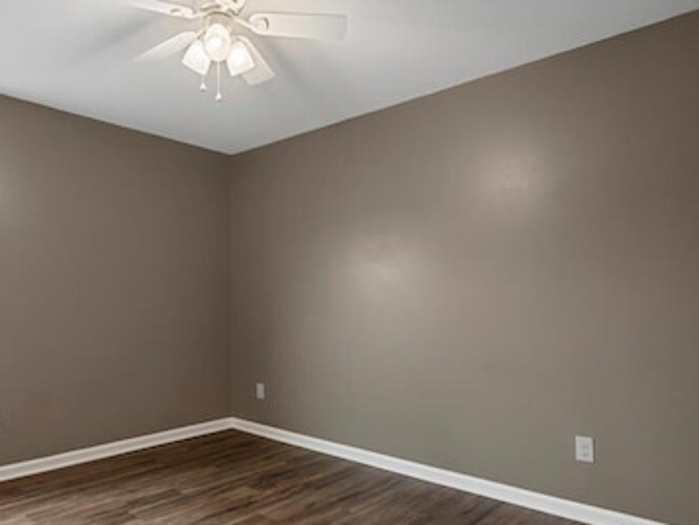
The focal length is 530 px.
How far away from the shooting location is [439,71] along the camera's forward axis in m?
3.28

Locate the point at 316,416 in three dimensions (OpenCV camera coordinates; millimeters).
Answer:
(-273, 1206, 4027)

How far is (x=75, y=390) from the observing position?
11.4ft

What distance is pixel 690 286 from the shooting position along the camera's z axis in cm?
270

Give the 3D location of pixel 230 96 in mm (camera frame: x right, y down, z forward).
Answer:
(-802, -1074, 3497)

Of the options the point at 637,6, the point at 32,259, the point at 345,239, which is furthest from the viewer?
the point at 345,239

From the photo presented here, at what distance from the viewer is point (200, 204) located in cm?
449

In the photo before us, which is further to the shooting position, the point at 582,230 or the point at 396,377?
the point at 396,377

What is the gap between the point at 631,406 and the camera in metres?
2.79

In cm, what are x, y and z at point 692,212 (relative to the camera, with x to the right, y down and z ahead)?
(156, -21, 272)

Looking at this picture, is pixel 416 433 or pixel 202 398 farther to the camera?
pixel 202 398

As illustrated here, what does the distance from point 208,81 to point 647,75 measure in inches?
93.0

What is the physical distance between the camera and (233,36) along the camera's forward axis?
2.33 meters

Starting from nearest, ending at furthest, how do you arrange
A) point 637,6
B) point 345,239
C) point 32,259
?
1. point 637,6
2. point 32,259
3. point 345,239

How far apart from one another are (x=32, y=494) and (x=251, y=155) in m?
3.10

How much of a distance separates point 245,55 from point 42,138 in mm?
2009

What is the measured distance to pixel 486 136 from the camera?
3355mm

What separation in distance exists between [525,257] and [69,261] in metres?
2.98

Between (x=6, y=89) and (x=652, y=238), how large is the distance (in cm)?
376

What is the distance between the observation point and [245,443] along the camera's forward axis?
4.09 metres

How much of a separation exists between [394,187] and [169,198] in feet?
6.03

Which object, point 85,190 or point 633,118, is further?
point 85,190

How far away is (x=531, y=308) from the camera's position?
123 inches
